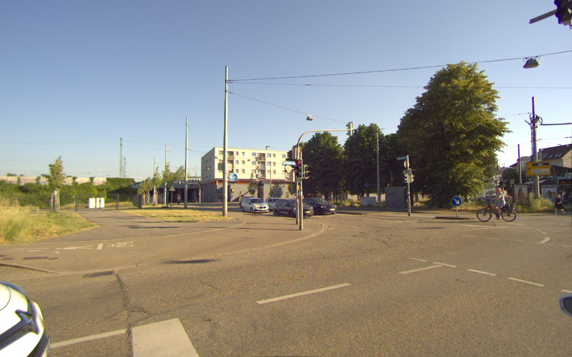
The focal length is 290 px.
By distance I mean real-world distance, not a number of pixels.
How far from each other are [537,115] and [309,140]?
35.4 m

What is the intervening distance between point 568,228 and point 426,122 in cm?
2618

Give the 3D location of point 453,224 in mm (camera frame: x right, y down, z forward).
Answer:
(7450, 1888, 13206)

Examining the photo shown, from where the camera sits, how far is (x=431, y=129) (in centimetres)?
3430

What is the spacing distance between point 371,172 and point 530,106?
25287 millimetres

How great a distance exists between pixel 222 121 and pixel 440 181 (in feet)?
86.0

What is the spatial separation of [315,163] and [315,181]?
5.37 metres

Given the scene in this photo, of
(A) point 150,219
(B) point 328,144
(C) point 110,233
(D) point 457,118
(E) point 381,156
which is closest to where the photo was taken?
(C) point 110,233

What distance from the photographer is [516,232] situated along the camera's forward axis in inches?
401

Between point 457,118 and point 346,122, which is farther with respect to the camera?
point 457,118

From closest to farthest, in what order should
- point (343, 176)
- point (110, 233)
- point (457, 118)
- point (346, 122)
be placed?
point (110, 233)
point (346, 122)
point (457, 118)
point (343, 176)

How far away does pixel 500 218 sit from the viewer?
15245 mm

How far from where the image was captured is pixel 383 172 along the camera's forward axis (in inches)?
1989

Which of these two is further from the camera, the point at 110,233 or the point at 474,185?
the point at 474,185

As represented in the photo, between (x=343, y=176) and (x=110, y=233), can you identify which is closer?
(x=110, y=233)

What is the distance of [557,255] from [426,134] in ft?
89.8

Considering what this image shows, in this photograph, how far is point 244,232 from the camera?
12.1 metres

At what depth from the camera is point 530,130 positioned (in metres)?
28.0

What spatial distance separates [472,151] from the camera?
3059 cm

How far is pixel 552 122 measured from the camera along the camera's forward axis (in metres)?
26.3

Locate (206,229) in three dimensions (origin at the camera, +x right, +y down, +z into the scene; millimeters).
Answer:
(-3578, 2041, 12822)

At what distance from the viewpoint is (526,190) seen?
28.3 meters

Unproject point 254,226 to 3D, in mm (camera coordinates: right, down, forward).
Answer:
(-1595, 2084, 13866)
